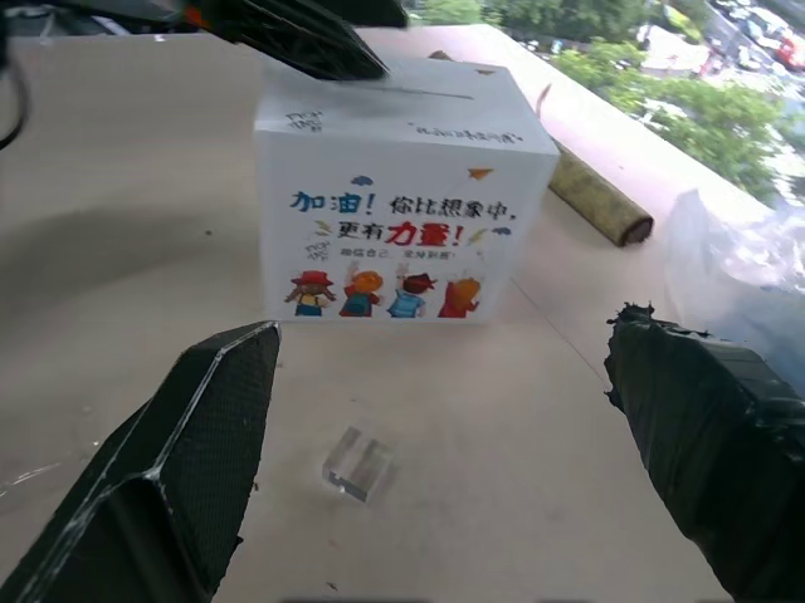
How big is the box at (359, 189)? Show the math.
Physical size ~ 17.5 cm
Endpoints: (258, 189), (545, 189)
Size in pixels = 545 - 258 = 287 px
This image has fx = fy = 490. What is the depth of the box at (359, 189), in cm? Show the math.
Distance = focal length * physical size / size in pixels = 490 * 17.5 / 287 = 29.9 cm
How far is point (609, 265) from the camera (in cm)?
44.2
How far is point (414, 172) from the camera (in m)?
0.290
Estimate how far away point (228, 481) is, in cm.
7.5
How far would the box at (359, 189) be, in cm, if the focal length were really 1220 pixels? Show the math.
Distance = focal length * physical size / size in pixels = 1220 * 17.5 / 287 = 74.4 cm
